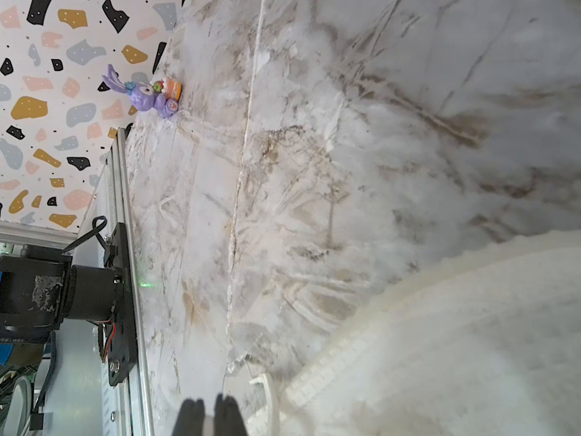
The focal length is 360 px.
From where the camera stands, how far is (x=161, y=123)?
44.7cm

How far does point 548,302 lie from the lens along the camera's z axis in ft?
0.375

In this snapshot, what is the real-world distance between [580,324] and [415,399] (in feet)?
0.154

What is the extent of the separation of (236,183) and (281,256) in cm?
8.4

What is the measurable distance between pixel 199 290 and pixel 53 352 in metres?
0.592

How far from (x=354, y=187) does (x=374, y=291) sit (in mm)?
53

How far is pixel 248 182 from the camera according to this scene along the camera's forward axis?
0.281 m

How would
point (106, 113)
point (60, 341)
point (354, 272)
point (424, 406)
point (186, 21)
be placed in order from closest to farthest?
point (424, 406) < point (354, 272) < point (186, 21) < point (106, 113) < point (60, 341)

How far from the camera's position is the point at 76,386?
524 millimetres

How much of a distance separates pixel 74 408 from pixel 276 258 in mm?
485

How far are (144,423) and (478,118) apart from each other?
0.356 m

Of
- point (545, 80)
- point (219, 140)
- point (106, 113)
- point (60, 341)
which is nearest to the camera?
point (545, 80)

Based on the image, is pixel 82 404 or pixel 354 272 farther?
pixel 82 404

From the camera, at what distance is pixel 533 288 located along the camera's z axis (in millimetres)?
117

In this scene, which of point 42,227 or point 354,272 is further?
point 42,227

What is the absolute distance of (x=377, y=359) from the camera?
0.137m

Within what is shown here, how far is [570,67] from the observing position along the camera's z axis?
15.1 cm

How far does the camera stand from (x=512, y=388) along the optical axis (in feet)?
0.380

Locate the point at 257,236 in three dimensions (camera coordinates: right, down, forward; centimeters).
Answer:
(-2.5, 1.2, 26.0)

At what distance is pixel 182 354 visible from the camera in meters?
0.305

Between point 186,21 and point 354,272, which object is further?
point 186,21

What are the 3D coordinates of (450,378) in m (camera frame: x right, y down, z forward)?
(0.047, 0.046, 0.125)

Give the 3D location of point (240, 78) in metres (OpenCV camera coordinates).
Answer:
(-0.047, -0.117, 0.318)
